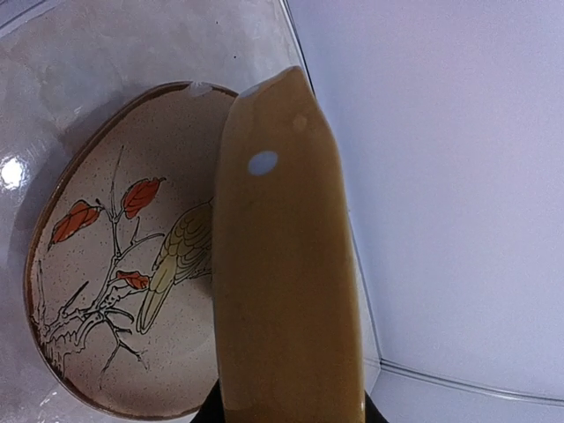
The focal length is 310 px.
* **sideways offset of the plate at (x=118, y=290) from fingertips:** left by 84 mm
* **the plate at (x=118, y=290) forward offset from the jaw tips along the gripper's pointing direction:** 45 mm
